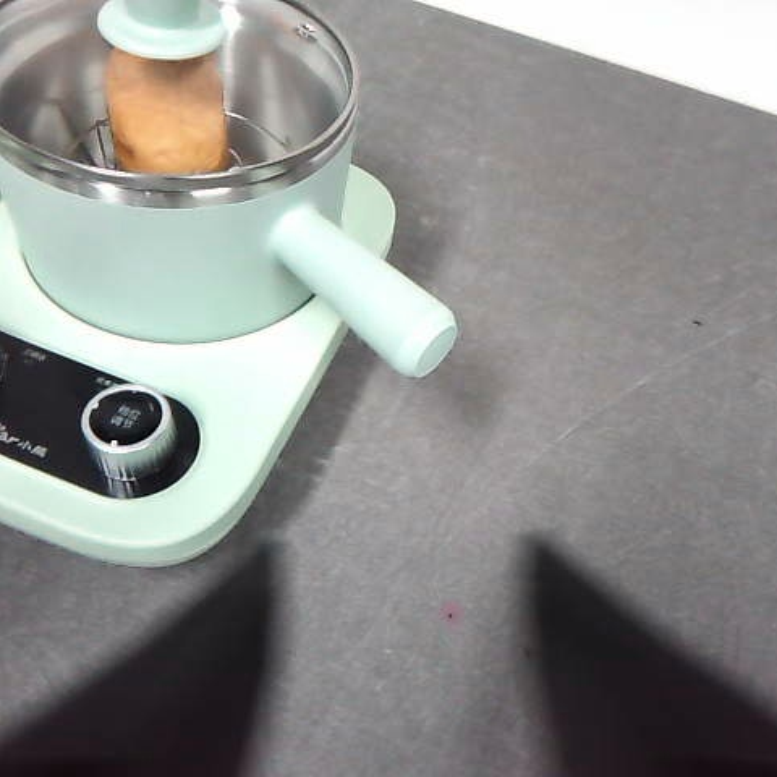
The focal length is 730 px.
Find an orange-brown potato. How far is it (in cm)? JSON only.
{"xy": [165, 117], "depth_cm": 30.2}
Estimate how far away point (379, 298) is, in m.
0.279
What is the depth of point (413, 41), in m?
0.623
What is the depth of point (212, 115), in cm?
31.4
